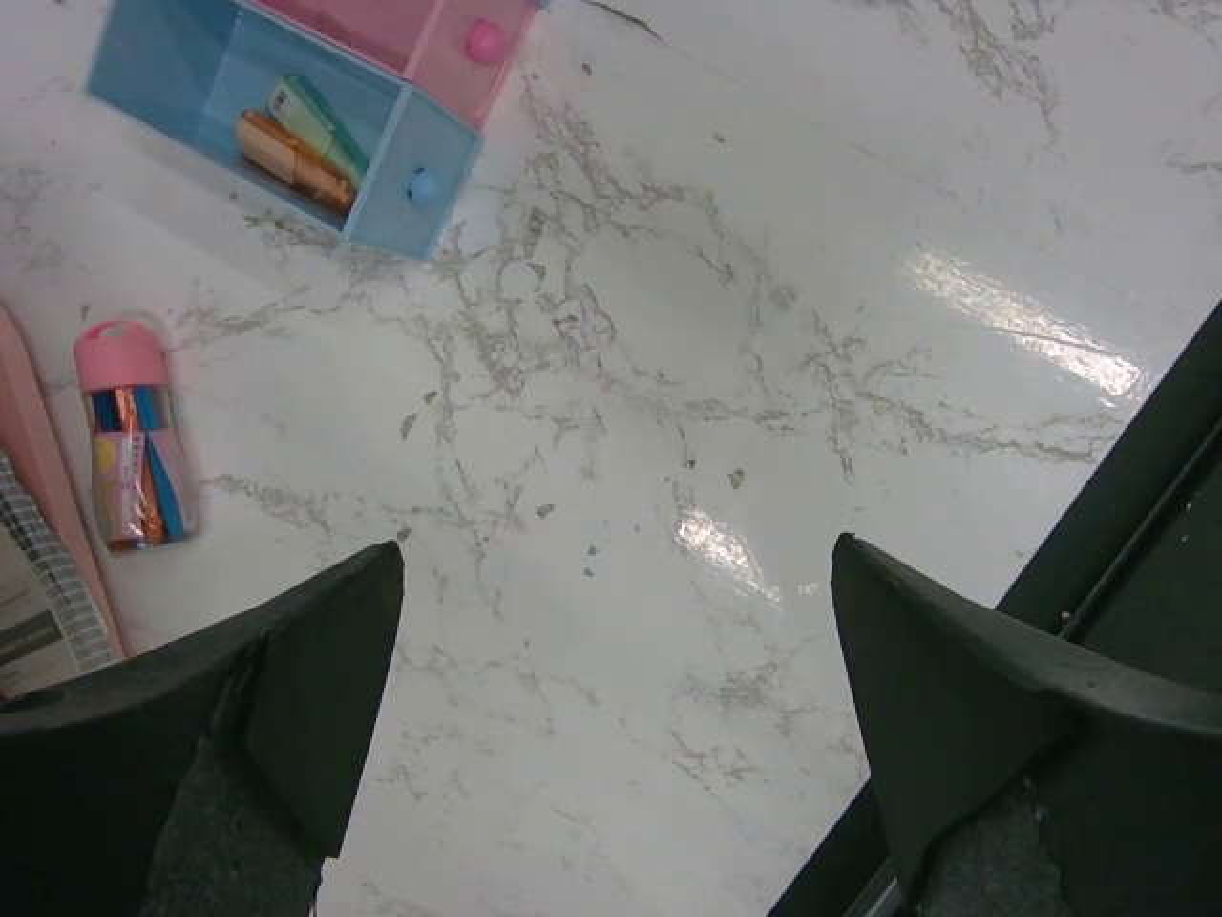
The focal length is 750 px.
What is the longest dimension of the pink-capped stubby cylinder seen at (142, 486)?
Answer: 13.0 cm.
In this image, which is closer: the pink-capped stubby cylinder seen at (142, 486) or the pink bin seen at (451, 48)?
Answer: The pink bin.
